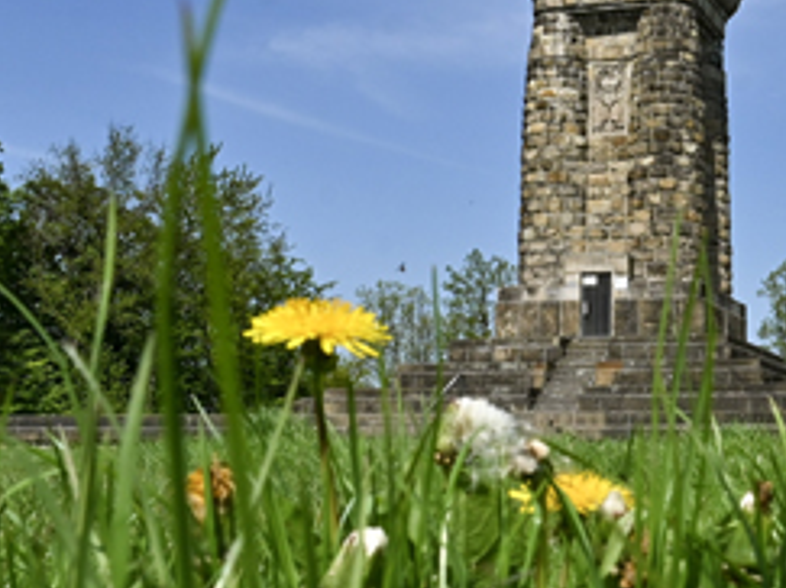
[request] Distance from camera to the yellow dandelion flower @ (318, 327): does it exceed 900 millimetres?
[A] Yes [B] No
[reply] B
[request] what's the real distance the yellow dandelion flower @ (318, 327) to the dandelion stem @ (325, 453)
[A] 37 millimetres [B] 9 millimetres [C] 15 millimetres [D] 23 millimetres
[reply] A
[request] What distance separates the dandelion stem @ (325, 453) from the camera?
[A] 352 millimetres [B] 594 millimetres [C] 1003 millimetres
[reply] B
